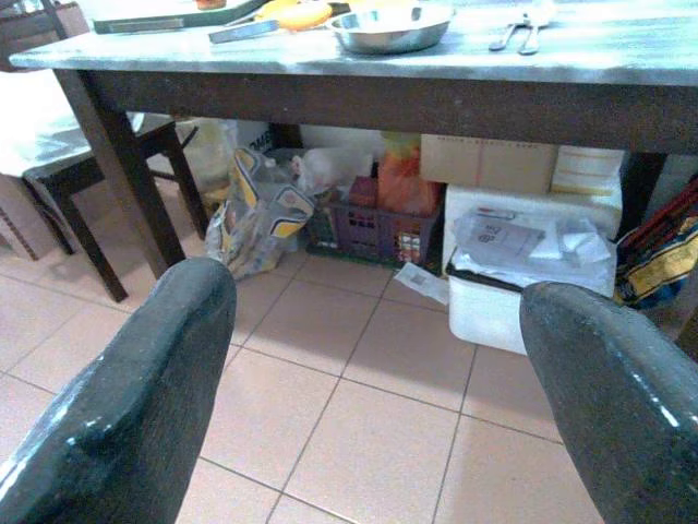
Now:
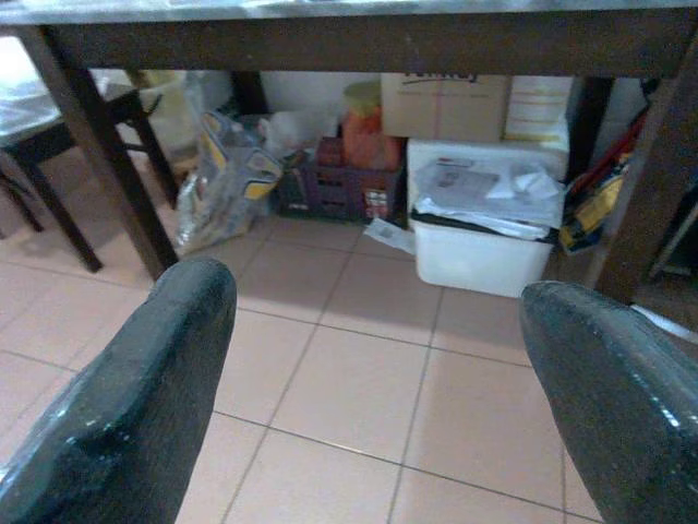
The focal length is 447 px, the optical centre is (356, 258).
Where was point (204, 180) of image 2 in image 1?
[234, 214]
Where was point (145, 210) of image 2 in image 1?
[171, 248]
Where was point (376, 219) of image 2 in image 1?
[408, 264]
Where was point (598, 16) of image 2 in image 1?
[683, 92]
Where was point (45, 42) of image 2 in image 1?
[82, 84]
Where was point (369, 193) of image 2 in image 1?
[402, 237]
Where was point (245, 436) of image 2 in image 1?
[257, 500]
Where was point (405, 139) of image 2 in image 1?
[443, 184]
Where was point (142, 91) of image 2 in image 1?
[178, 123]
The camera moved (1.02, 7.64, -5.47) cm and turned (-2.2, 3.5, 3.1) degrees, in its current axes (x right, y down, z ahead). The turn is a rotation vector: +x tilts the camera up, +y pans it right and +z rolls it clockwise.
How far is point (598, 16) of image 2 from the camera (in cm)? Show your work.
Match in image 1: (683, 92)
Lens distortion: small
With the camera's turn undone = (683, 92) rotated by (2.2, -3.5, -3.1) degrees = (638, 63)
Disparity in y = 63 − 16 = 47 px
Pixels from centre = 63 − 258 = -195 px
Depth = (focal length × move down − pixels from centre × move ahead) / disparity = (447 × 7.64 − (-195) × (-5.47)) / 47 = (3415.08 − 1066.65) / 47 = 2348.43 / 47 = 50.0 cm
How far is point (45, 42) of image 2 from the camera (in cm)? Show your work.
Match in image 1: (82, 84)
Lens distortion: small
With the camera's turn undone = (82, 84) rotated by (2.2, -3.5, -3.1) degrees = (28, 73)
Disparity in y = 73 − 42 = 31 px
Pixels from centre = 73 − 258 = -185 px
Depth = (focal length × move down − pixels from centre × move ahead) / disparity = (447 × 7.64 − (-185) × (-5.47)) / 31 = (3415.08 − 1011.95) / 31 = 2403.13 / 31 = 77.5 cm
